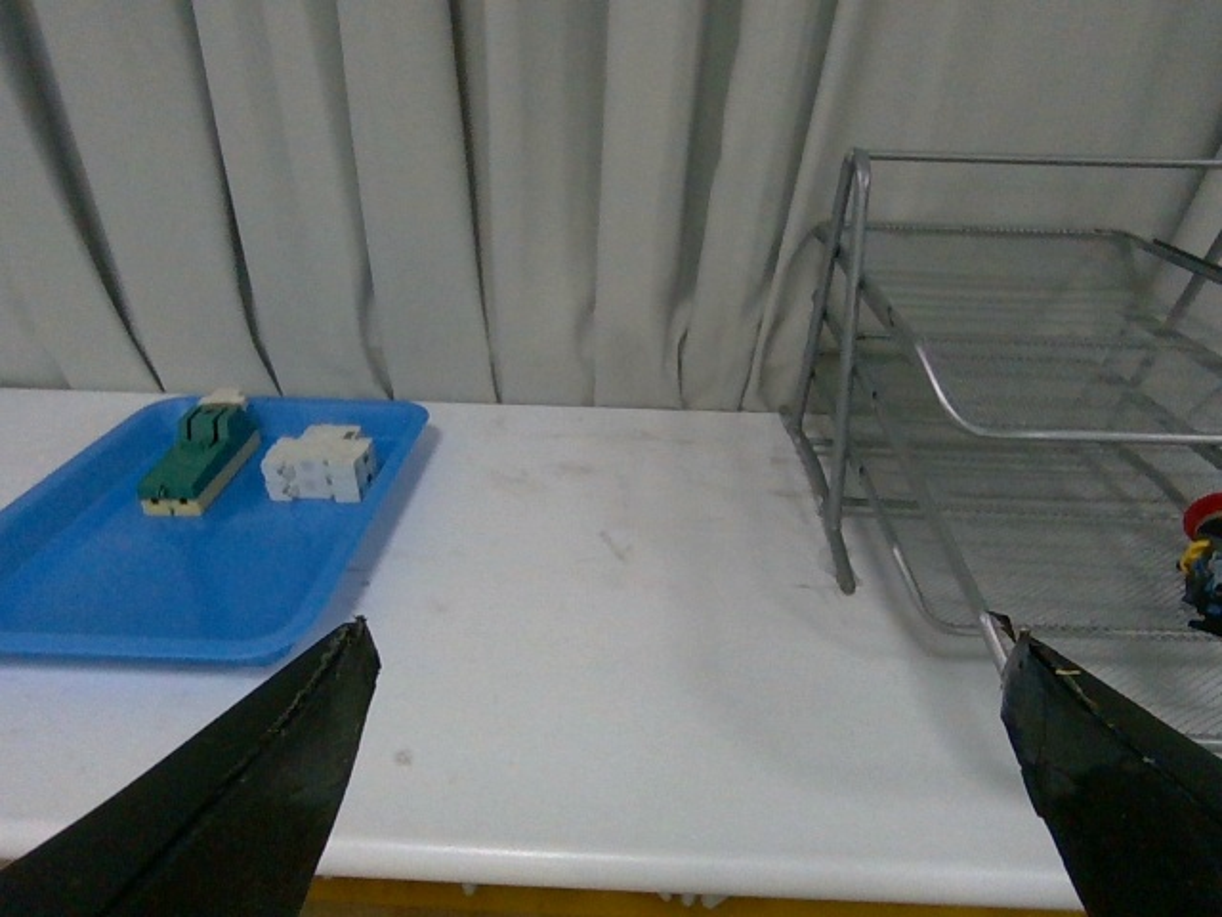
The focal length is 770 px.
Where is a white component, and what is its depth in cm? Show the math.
Location: (319, 467)
Edges: (262, 464), (375, 464)
Size in pixels = 375 - 262 = 113 px
Physical size ≈ 8.3 cm
Distance = focal length * physical size / size in pixels = 770 * 8.3 / 113 = 56.6 cm
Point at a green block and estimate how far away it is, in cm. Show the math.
Location: (199, 459)
Edges: (151, 515), (244, 403)
Size in pixels = sqrt((244 - 151)^2 + (515 - 403)^2) = 146 px
Physical size ≈ 12.2 cm
Distance = focal length * physical size / size in pixels = 770 * 12.2 / 146 = 64.3 cm
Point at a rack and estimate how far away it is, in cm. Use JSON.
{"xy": [919, 365], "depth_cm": 41.0}
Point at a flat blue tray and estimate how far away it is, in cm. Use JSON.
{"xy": [113, 574], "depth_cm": 52.3}
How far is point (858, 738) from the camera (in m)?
0.413
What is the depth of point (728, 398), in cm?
74.1
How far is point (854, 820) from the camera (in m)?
0.370
